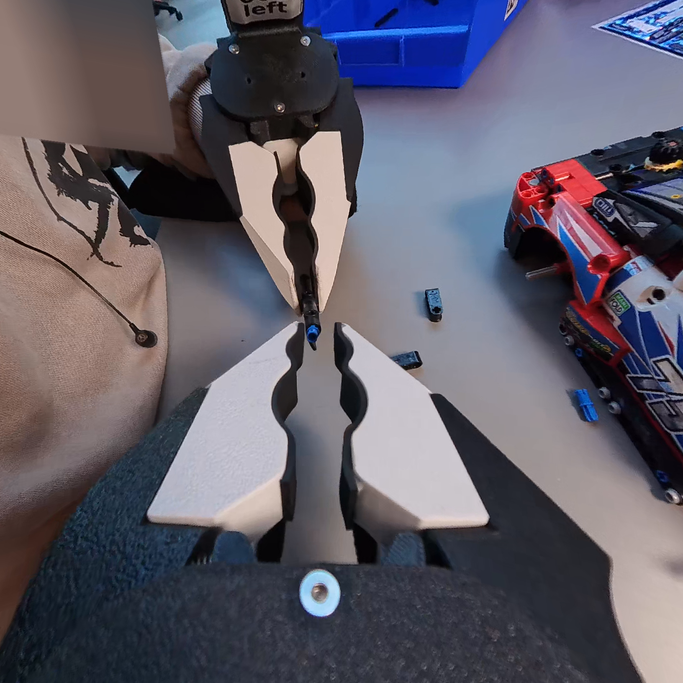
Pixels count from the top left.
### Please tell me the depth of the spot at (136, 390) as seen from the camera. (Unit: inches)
Around 8.1 in.

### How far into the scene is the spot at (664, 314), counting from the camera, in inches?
Around 5.9 in.

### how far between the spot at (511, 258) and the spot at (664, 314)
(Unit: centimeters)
Approximately 9.8 cm.

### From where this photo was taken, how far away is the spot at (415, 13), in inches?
It's 19.8 in away.

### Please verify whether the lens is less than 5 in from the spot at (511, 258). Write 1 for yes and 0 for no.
0

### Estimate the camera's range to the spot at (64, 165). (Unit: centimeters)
The camera is 23.3 cm from the spot at (64, 165).

